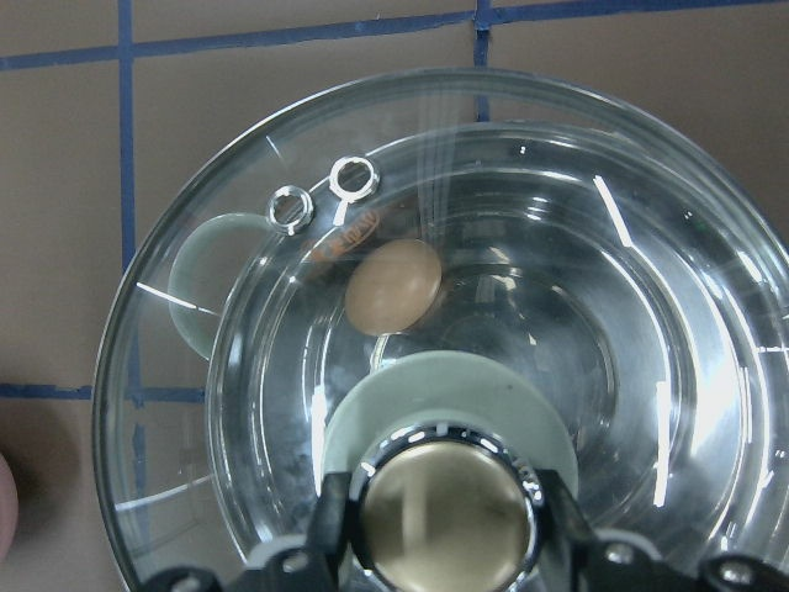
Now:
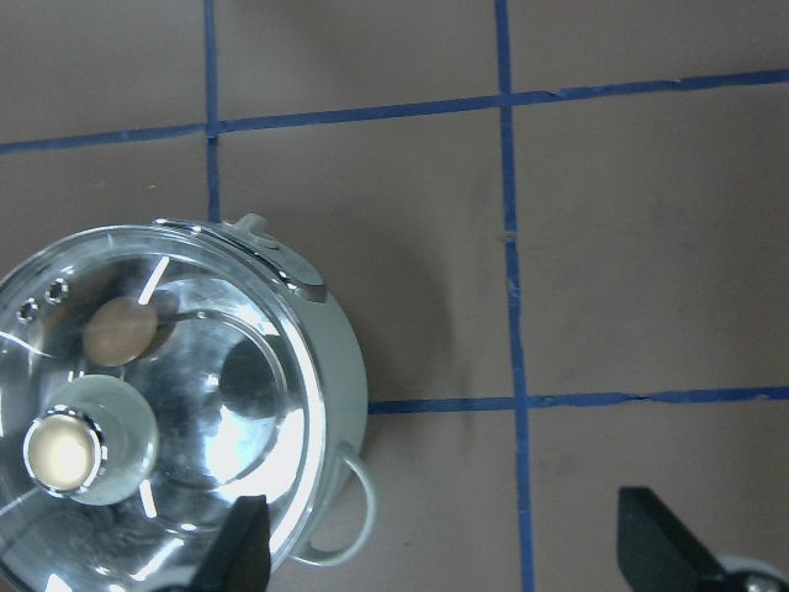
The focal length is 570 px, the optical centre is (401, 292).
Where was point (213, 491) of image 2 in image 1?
hidden
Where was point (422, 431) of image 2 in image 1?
hidden
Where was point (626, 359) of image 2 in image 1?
out of view
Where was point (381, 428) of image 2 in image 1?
hidden
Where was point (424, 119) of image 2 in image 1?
out of view
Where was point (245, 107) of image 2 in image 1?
out of view
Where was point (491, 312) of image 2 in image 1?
out of view
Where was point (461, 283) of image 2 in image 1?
out of view
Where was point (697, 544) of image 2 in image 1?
on the gripper
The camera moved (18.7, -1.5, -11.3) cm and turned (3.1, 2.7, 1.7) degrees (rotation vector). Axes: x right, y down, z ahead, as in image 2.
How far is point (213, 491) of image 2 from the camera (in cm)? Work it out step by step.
Same point in image 1: hidden, so can't triangulate
Estimated depth ≈ 40.8 cm
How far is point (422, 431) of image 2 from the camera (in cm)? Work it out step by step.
Same point in image 1: hidden, so can't triangulate
Estimated depth ≈ 45.1 cm
